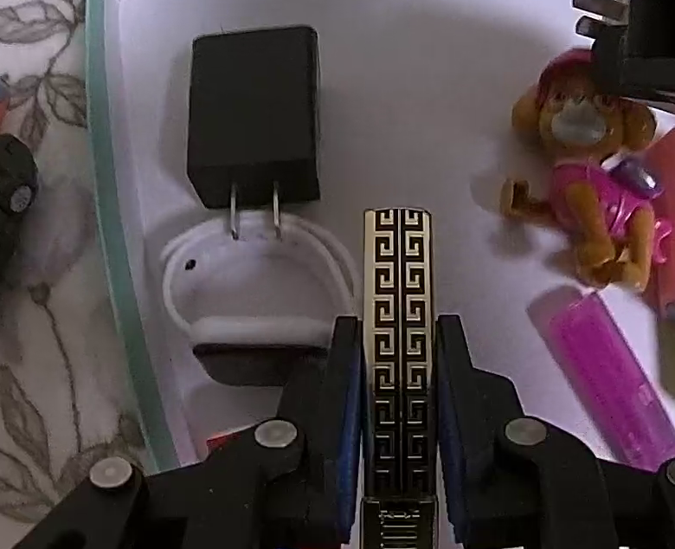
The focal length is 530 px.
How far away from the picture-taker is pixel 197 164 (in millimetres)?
146

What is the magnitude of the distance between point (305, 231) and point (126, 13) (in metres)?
0.135

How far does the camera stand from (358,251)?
0.565ft

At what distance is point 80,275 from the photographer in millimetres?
175

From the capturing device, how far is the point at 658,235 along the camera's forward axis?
15.4cm

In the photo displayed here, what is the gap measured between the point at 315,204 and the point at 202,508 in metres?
0.121

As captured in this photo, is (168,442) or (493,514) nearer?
(493,514)

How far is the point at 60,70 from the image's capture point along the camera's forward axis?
0.636ft

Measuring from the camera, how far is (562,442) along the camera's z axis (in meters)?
0.077

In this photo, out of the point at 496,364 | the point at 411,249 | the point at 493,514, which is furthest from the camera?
the point at 496,364

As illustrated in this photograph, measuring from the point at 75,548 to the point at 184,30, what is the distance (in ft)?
0.625

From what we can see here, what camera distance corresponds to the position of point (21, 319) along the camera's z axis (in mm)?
171

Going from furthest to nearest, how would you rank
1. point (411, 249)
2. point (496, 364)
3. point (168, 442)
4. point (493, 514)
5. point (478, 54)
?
point (478, 54), point (496, 364), point (168, 442), point (411, 249), point (493, 514)

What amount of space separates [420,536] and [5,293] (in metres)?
0.164

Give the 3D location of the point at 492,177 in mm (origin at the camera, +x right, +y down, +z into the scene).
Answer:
(54, -33, 177)

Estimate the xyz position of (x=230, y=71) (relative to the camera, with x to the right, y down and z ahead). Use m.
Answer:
(-0.034, -0.062, 0.154)

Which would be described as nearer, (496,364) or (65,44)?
(496,364)

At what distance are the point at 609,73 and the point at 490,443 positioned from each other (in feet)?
0.317

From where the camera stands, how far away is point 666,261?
156 mm

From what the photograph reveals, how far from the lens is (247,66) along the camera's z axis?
154mm

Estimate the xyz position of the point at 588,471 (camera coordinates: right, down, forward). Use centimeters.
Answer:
(3.6, 3.1, 7.0)

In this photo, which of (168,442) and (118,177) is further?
(118,177)
